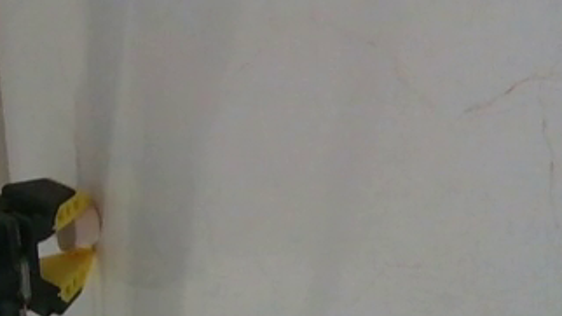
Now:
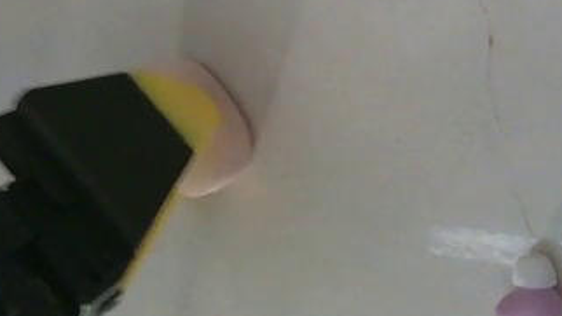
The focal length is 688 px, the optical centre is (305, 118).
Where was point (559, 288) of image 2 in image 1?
out of view
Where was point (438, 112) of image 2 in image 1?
[512, 219]
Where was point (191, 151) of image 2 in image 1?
moved
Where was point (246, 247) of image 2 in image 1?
out of view
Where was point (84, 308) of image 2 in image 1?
moved
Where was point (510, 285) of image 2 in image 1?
out of view
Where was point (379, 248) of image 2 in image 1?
out of view
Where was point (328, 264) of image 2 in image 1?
out of view
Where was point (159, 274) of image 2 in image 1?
out of view
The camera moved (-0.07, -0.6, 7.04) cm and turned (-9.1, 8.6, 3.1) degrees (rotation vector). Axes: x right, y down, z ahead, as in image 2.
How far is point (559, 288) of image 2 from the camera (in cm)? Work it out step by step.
Same point in image 1: out of view, so can't triangulate
Depth by eye ≈ 20.8 cm
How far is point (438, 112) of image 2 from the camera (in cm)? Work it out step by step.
Same point in image 1: (512, 219)
Lens distortion: small
Corrected for the turn = (512, 219) rotated by (9.1, -8.6, -3.1) degrees = (404, 99)
Disparity in x = 404 - 438 = -34 px
Pixels from centre = 404 - 305 = 99 px
Depth = (focal length × move right - pixels from centre × move ahead) / disparity = (688 × (-0.07) - 99 × 7.04) / (-34) = (-48.16 - 696.96) / (-34) = -745.12 / (-34) = 21.9 cm
